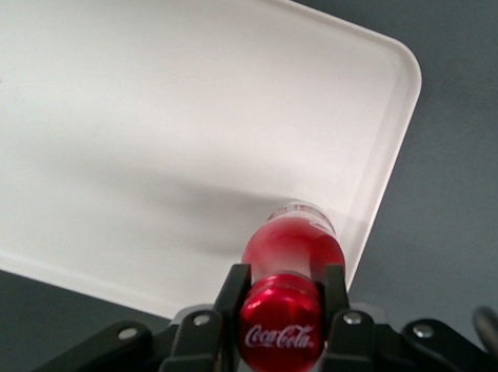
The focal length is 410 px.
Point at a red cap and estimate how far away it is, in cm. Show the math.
Position in the image: (282, 312)
Opposite edges: (240, 326), (322, 326)
Size in the image = 322 − 240 = 82 px
True size ≈ 2.5 cm
Depth = focal length × true size / size in the image = 410 × 2.5 / 82 = 12.5 cm
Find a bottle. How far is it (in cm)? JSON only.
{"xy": [289, 252], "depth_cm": 16.3}
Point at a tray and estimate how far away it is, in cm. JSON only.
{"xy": [156, 100], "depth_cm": 31.0}
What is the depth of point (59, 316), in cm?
31.5
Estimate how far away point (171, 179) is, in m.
0.314
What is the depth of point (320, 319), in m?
0.125
